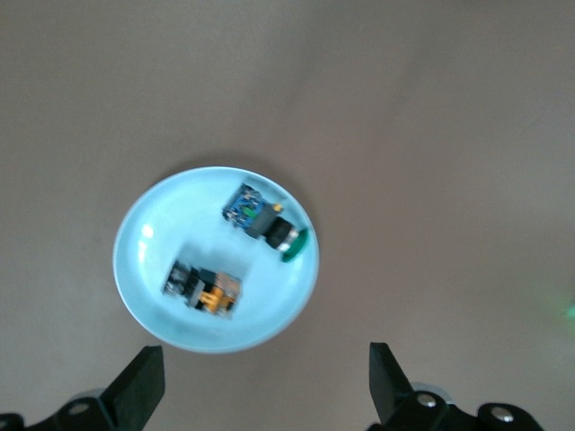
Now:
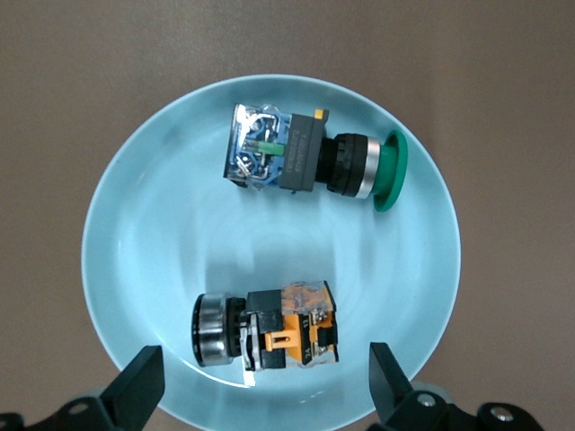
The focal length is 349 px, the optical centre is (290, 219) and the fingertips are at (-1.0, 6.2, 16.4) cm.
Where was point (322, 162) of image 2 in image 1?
[268, 229]
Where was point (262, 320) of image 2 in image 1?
[202, 285]
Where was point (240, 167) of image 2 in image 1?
[231, 213]
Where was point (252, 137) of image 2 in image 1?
[244, 204]
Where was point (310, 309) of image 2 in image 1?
[227, 289]
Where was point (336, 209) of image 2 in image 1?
[263, 248]
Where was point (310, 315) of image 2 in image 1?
[226, 293]
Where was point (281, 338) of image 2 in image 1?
[208, 298]
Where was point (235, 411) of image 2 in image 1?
[160, 323]
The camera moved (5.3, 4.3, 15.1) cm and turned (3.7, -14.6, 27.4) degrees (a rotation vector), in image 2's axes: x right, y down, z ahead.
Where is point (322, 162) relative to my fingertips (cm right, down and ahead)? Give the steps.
Same point in image 1: (268, 229)
Lens distortion: small
With the camera's turn undone = (268, 229) rotated by (-3.7, 14.6, -27.4) degrees = (367, 239)
Disparity in y = 239 - 162 = 77 px
Pixels from centre = 239 - 219 = 20 px
Depth = (focal length × move down - pixels from centre × move ahead) / disparity = (349 × 4.3 - 20 × 15.1) / 77 = (1500.7 - 302) / 77 = 1198.7 / 77 = 15.6 cm
Right of the camera = (x - centre x) × depth / focal length = (322 - 290) × 15.6 / 349 = 1.4 cm
Down from the camera = (y - centre y) × depth / focal length = (162 - 219) × 15.6 / 349 = -2.5 cm
From the fingertips = (right, down, depth) - fingertips = (1.4, -2.5, 15.6) - (-1.0, 6.2, 16.4) = (2.4, -8.7, -0.8) cm
Is that point where the fingertips would close? no
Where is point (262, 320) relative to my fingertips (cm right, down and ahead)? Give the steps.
Same point in image 1: (202, 285)
Lens distortion: small
With the camera's turn undone = (202, 285) rotated by (-3.7, 14.6, -27.4) degrees = (334, 319)
Disparity in x = 334 - 262 = 72 px
Pixels from centre = 334 - 290 = 44 px
Depth = (focal length × move right - pixels from centre × move ahead) / disparity = (349 × 5.3 - 44 × 15.1) / 72 = (1849.7 - 664.4) / 72 = 1185.3 / 72 = 16.5 cm
Right of the camera = (x - centre x) × depth / focal length = (262 - 290) × 16.5 / 349 = -1.3 cm
Down from the camera = (y - centre y) × depth / focal length = (320 - 219) × 16.5 / 349 = 4.8 cm
From the fingertips = (right, down, depth) - fingertips = (-1.3, 4.8, 16.5) - (-1.0, 6.2, 16.4) = (-0.3, -1.4, 0.1) cm
Is that point where the fingertips would close? maybe
